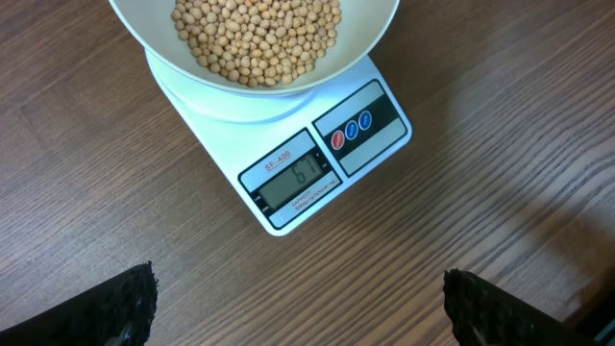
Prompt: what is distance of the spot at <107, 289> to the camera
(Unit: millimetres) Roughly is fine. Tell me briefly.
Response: 74mm or so.

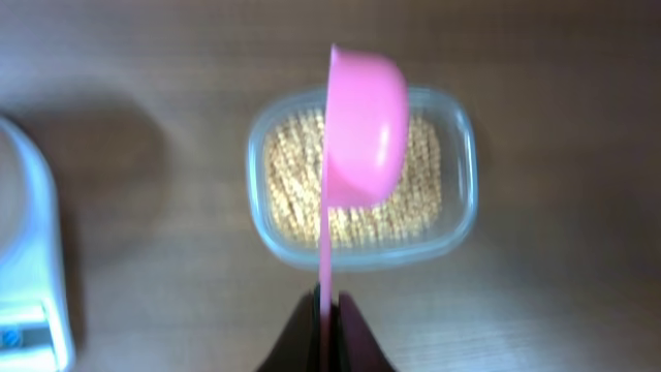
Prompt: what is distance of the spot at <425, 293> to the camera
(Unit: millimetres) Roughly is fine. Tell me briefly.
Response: 315mm or so.

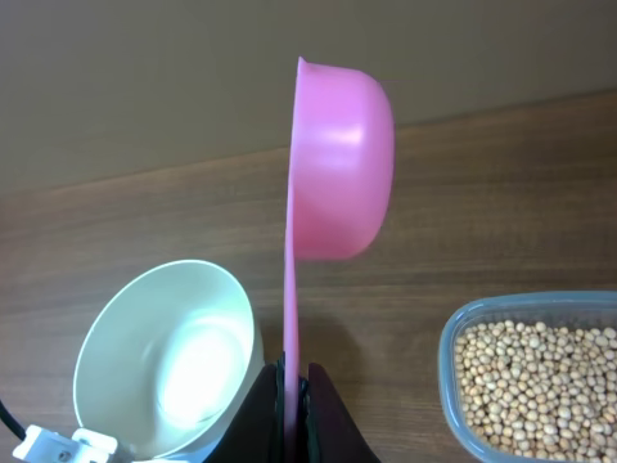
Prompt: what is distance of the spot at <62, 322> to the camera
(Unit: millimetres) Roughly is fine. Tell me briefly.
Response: 532mm or so.

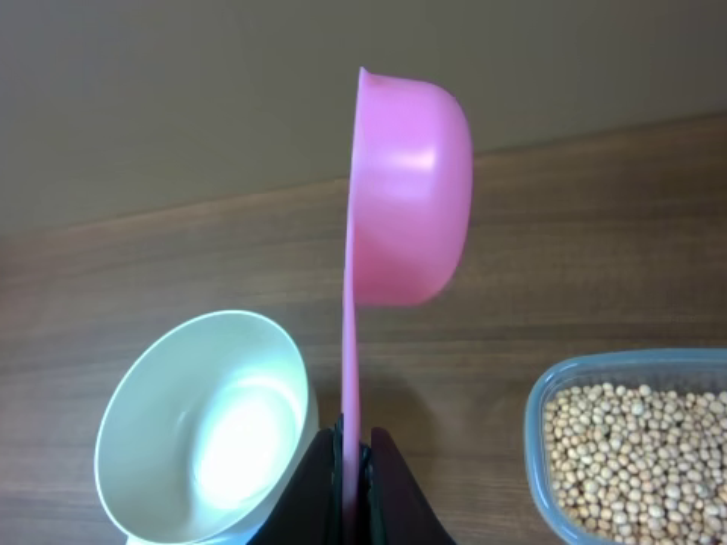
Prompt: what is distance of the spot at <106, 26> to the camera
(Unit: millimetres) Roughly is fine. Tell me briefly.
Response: 468mm or so.

